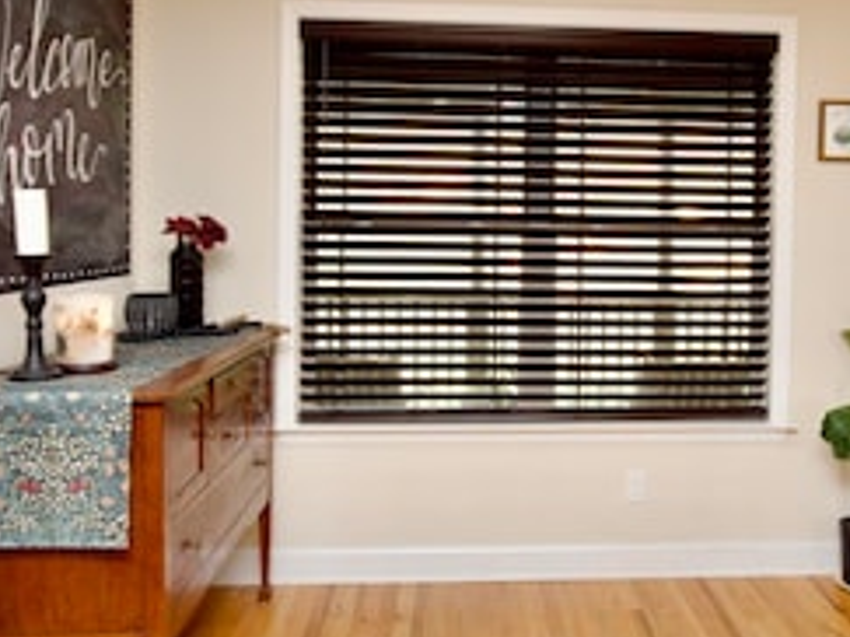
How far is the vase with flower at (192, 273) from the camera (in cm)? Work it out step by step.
Opposite edges: (189, 214), (201, 331)
True size ≈ 40.4 cm
Size in pixels = sqrt((201 - 189)^2 + (331 - 214)^2) = 118 px
Focal length ≈ 880 px
Depth = focal length * true size / size in pixels = 880 * 40.4 / 118 = 301.3 cm
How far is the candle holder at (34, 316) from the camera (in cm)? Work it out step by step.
Opposite edges: (39, 252), (34, 381)
True size ≈ 29.9 cm
Size in pixels = sqrt((39 - 34)^2 + (381 - 252)^2) = 129 px
Depth = focal length * true size / size in pixels = 880 * 29.9 / 129 = 204.0 cm
